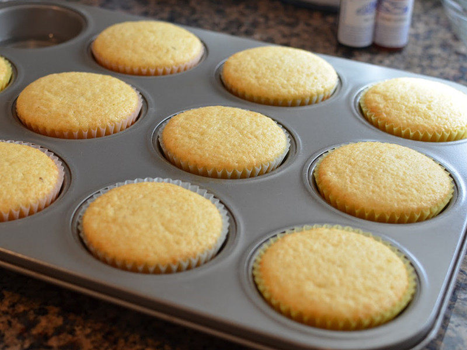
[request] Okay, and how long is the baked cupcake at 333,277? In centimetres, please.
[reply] I'd say 6.9 centimetres.
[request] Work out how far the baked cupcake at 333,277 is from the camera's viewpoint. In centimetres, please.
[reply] 36.8 centimetres, roughly.
